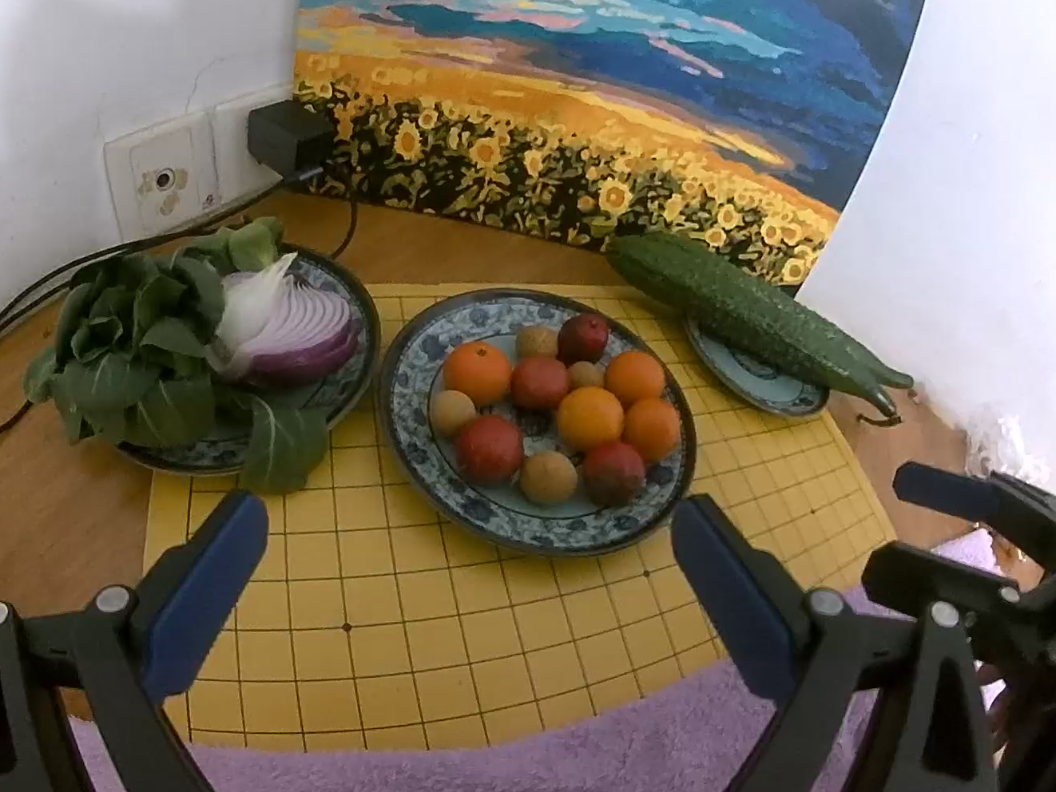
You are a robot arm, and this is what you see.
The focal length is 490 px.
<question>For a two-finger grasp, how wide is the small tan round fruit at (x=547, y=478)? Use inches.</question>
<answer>1.0</answer>
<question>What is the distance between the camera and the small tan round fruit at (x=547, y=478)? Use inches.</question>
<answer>8.5</answer>
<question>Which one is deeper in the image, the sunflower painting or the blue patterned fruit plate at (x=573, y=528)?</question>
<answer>sunflower painting</answer>
